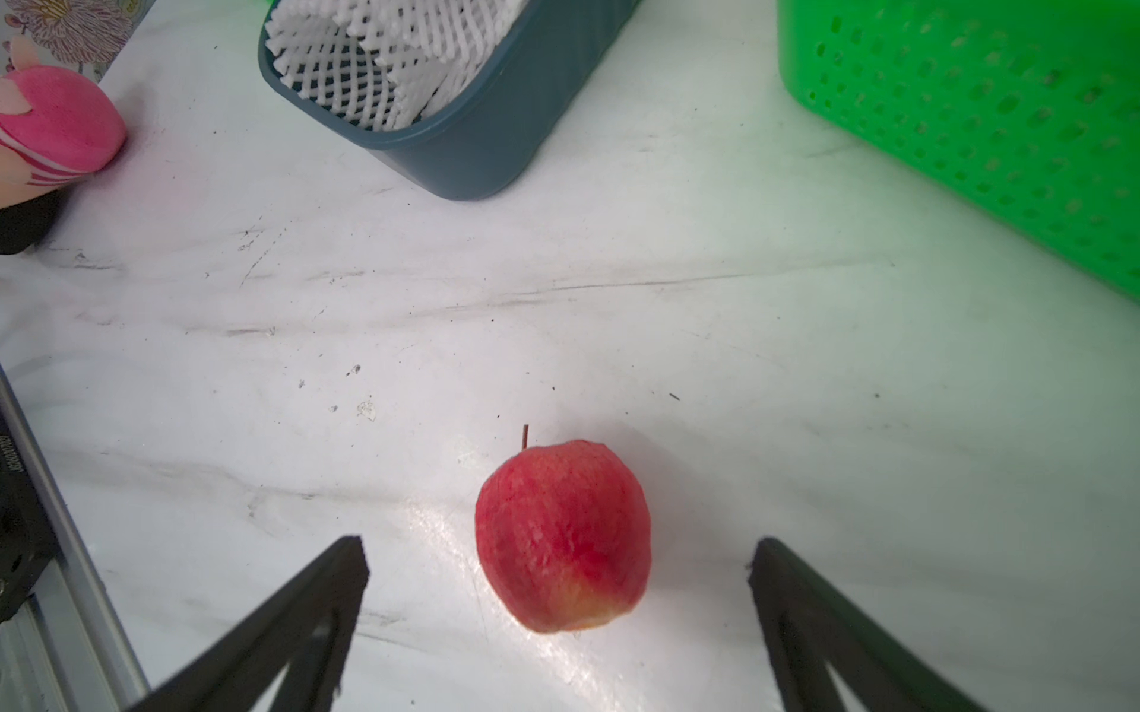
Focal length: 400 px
0.08 metres of clearance, enough for the bare red apple at (560, 508)? Answer yes or no.
=> Yes.
Depth to the bare red apple at (560, 508), please. (Unit: meters)
=> Around 0.119 metres.
What distance is the blue bin at (469, 149) from the camera at, in meters?
=> Around 0.180 metres.
